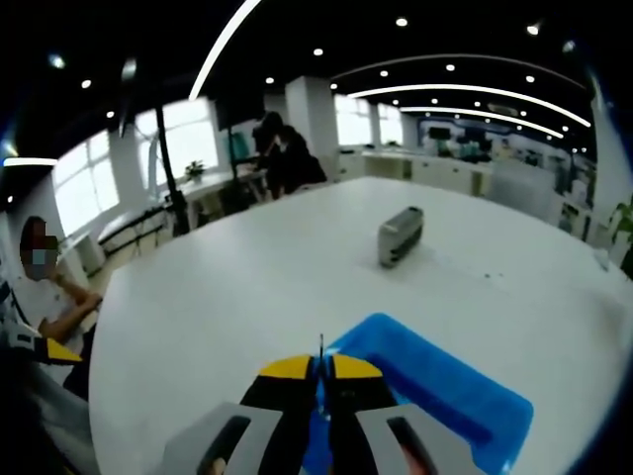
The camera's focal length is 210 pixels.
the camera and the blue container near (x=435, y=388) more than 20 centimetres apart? No.
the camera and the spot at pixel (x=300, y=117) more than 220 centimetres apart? Yes.
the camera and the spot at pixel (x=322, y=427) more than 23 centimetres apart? No.
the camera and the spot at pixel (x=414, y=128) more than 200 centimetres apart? Yes.
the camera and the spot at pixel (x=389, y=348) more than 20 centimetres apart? No.
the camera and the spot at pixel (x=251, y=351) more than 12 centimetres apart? Yes.
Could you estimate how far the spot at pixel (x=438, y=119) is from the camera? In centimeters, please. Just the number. 409
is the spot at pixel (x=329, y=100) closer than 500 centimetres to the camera Yes.
